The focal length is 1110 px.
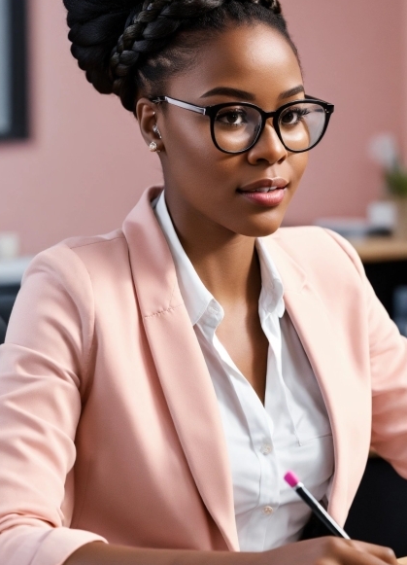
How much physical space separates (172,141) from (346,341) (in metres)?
0.34

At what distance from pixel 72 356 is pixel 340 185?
4.60 metres

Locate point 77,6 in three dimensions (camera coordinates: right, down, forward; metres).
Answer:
(-0.15, -0.33, 1.34)

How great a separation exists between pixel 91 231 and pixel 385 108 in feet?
5.95

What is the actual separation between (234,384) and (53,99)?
12.3ft

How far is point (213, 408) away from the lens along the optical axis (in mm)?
1177

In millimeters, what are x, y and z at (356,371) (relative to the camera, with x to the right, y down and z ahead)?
(190, 111, 1373)

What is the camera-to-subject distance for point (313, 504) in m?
0.97

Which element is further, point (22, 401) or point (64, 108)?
point (64, 108)

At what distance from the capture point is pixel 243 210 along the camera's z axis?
48.2 inches

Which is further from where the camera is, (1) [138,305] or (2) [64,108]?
(2) [64,108]

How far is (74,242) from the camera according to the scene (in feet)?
4.21

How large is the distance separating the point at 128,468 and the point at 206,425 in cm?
9

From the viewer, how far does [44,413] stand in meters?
1.13

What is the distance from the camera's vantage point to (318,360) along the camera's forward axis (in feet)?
4.36

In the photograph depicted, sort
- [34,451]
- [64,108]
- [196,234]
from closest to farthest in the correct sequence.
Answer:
[34,451] < [196,234] < [64,108]

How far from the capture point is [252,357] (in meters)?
1.33

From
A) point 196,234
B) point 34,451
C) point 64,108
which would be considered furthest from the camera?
point 64,108

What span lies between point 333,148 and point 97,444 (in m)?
4.58

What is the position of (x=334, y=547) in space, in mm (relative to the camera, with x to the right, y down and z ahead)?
(108, 218, 911)

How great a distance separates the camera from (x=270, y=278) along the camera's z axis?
4.53ft

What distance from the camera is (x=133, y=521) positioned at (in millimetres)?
1187

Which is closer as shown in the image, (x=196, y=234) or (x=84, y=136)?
(x=196, y=234)
